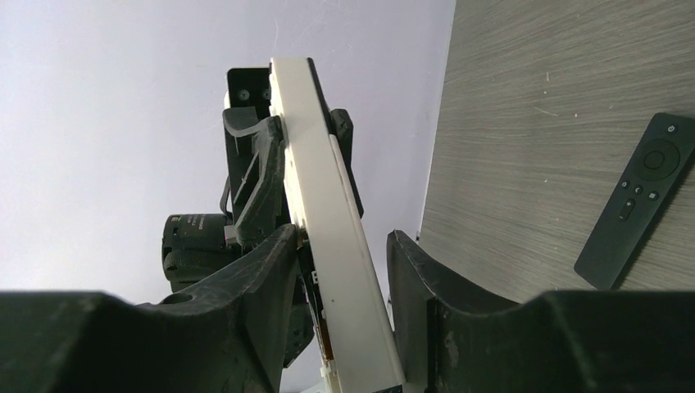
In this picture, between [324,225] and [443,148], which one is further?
[443,148]

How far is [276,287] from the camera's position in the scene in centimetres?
9.5

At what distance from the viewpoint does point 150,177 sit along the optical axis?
1.994ft

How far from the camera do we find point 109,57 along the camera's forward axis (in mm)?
563

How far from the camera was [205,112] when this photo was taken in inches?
24.03

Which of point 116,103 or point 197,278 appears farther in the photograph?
point 116,103

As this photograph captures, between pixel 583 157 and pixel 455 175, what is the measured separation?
0.224 m

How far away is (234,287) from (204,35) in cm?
62.4

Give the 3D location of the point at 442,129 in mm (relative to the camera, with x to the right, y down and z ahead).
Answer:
(162, -118, 613)

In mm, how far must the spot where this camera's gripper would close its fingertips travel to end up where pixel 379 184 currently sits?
563

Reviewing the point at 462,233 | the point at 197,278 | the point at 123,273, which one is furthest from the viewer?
the point at 123,273

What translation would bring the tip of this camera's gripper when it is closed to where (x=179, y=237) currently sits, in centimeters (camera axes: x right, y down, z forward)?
(-12.9, 1.4, 12.4)

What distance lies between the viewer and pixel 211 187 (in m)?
0.634

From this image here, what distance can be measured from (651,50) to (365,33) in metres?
0.458

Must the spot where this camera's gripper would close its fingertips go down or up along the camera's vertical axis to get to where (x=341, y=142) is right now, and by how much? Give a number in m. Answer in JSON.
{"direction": "up", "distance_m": 0.041}

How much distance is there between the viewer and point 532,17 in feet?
1.413

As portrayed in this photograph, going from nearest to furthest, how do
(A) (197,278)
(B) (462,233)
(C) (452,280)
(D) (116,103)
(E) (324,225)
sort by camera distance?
(C) (452,280) < (E) (324,225) < (A) (197,278) < (B) (462,233) < (D) (116,103)

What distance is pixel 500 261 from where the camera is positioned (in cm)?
44.2

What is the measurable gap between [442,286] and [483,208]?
0.430m

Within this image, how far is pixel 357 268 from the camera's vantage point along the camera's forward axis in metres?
0.122

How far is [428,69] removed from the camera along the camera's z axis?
0.687 meters

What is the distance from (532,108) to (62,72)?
68.8cm

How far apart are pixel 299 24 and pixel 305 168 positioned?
0.569 metres

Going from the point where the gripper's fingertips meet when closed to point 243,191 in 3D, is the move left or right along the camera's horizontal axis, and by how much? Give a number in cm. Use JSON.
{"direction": "left", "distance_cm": 5.7}

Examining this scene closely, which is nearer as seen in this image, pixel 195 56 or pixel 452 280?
pixel 452 280

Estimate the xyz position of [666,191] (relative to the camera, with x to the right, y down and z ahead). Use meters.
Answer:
(0.236, -0.005, 0.261)

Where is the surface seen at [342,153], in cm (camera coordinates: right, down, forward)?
(-0.3, -2.0, 15.7)
